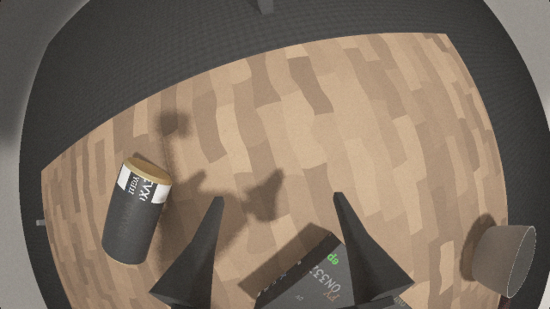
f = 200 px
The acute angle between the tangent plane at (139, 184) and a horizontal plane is 33 degrees.
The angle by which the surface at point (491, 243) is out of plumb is 6 degrees.
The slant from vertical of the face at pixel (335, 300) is 90 degrees.
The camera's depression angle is 80 degrees.
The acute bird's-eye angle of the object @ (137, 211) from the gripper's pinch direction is 63 degrees.
